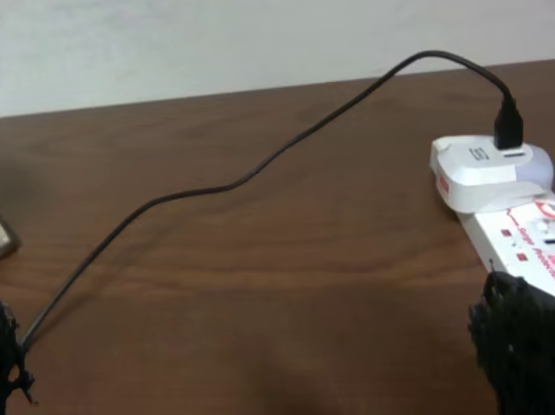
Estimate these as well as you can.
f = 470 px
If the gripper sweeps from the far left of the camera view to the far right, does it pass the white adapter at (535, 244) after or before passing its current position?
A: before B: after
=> B
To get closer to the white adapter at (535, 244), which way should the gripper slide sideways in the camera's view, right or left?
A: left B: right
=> B
